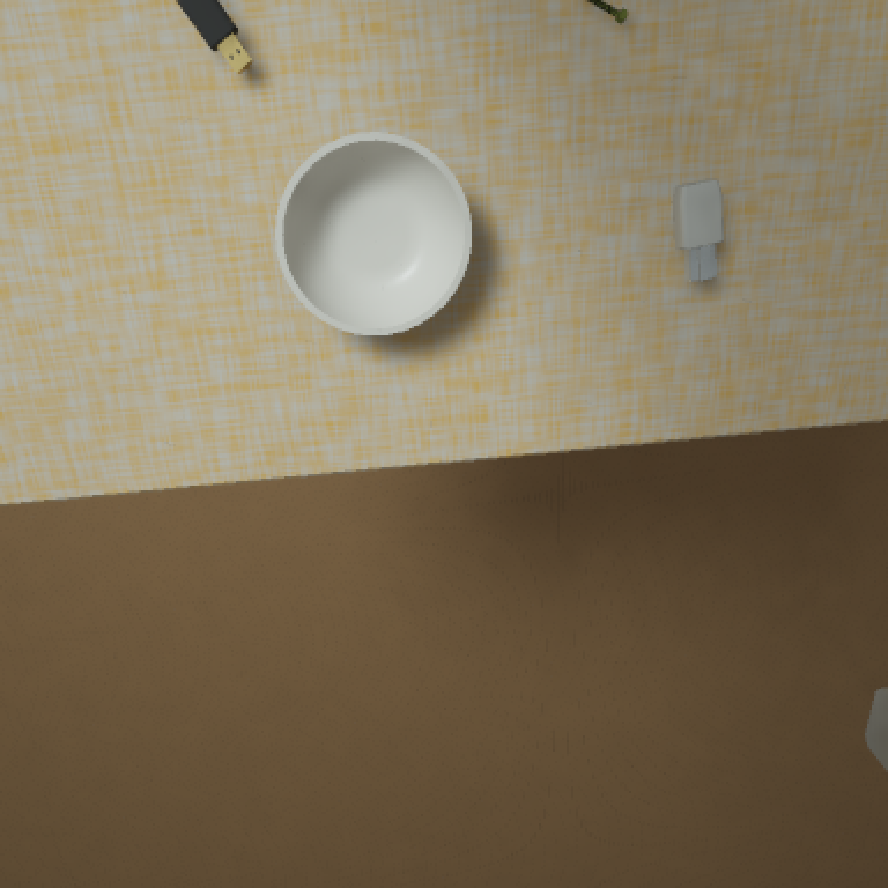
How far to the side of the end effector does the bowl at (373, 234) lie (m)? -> 0.009 to the left
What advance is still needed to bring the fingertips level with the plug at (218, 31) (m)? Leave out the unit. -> 0.257
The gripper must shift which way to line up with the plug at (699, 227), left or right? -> right
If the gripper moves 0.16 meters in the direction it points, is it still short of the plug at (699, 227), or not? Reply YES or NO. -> YES
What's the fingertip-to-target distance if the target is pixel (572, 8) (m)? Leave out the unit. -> 0.310
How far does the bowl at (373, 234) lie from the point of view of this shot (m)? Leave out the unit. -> 0.324
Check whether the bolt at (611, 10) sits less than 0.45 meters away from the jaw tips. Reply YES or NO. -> YES
